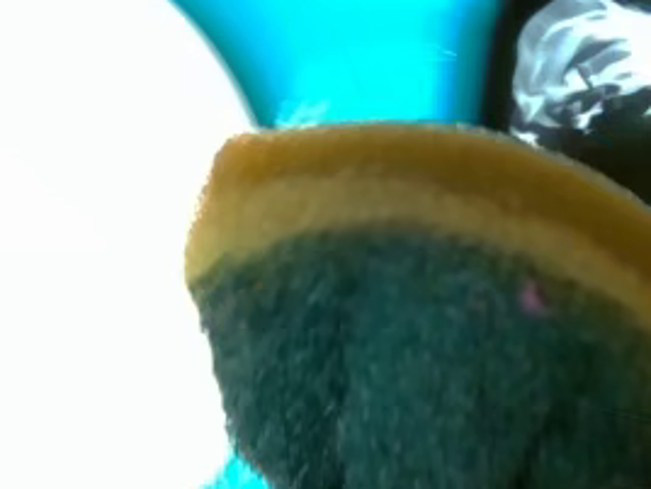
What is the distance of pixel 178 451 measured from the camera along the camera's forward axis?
0.25 metres

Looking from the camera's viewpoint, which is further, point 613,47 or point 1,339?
point 1,339

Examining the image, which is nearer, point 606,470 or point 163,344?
point 606,470

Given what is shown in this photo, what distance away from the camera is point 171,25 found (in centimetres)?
23.1

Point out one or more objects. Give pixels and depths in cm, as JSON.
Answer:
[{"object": "yellow-and-green sponge", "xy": [467, 368], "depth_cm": 6.9}]

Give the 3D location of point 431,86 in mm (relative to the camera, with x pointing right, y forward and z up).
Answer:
(29, 208, 42)

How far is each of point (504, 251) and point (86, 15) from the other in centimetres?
20.6

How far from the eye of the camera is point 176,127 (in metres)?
0.23

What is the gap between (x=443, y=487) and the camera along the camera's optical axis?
0.07 m

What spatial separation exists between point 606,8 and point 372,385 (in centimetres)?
15.0

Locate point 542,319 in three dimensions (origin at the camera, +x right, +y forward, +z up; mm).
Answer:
(19, 69, -7)

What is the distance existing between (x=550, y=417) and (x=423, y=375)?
0.49 inches

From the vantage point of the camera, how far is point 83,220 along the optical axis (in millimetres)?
252

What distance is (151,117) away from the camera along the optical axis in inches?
9.37

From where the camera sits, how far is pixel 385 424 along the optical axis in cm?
7.1

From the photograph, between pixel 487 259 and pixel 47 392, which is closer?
pixel 487 259

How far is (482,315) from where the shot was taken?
0.07 m

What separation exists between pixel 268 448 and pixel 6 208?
0.693ft
